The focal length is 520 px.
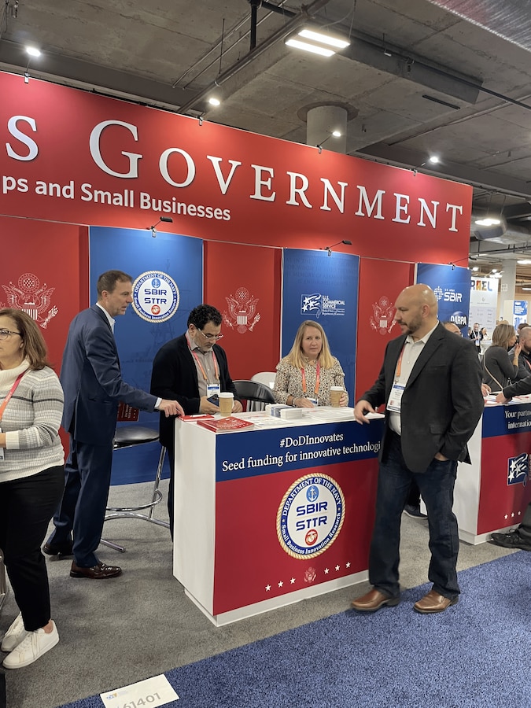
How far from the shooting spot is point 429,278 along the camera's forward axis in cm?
645

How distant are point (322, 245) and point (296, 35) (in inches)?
78.7

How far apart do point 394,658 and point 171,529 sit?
57.7 inches

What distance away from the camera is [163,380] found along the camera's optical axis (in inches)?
115

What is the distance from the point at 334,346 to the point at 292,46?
288cm

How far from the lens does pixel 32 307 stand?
4.05m

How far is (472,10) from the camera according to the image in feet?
11.1

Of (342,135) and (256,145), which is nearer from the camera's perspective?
(256,145)

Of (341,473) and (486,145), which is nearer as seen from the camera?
(341,473)

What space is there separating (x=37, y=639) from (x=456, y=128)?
320 inches

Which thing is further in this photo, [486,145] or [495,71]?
[486,145]

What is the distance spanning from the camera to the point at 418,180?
6223 mm

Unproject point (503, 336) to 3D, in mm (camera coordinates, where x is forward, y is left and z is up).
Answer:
(5168, -2367, 176)

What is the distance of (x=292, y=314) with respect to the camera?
5.36 m

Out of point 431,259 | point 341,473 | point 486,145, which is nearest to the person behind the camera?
point 341,473

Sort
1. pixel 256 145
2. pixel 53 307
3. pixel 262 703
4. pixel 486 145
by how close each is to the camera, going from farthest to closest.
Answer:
pixel 486 145, pixel 256 145, pixel 53 307, pixel 262 703

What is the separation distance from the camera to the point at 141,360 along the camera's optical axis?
4488 millimetres

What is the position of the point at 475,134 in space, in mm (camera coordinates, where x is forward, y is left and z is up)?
(7938, -3214, 3353)

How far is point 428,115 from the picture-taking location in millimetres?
6746

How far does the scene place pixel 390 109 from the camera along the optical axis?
6.70 metres

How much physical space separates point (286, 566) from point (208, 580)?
40cm

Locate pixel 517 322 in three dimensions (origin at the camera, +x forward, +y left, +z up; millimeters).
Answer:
(18188, -8826, 1090)

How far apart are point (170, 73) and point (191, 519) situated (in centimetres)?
555
